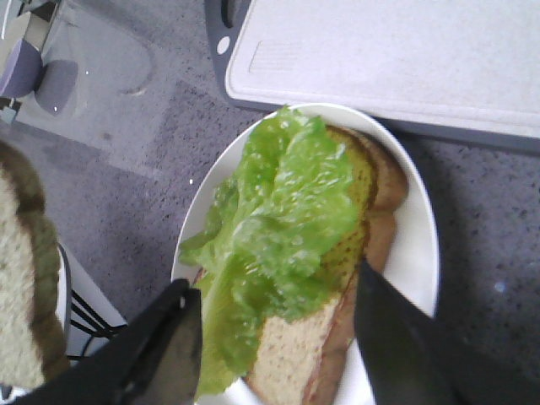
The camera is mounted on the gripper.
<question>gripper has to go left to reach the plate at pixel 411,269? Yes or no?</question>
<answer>No</answer>
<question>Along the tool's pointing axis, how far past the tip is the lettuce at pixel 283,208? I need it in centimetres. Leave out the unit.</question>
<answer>8.0</answer>
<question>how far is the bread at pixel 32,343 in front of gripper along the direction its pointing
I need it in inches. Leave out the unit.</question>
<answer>2.7</answer>
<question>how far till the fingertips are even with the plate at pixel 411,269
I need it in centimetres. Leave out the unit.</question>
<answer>5.9</answer>
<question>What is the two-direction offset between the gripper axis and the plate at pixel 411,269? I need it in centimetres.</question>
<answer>right 5.8, then down 2.3</answer>
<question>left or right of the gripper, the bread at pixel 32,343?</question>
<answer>left</answer>
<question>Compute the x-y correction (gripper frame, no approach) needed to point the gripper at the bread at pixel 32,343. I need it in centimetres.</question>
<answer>left 11.9, then down 7.1</answer>
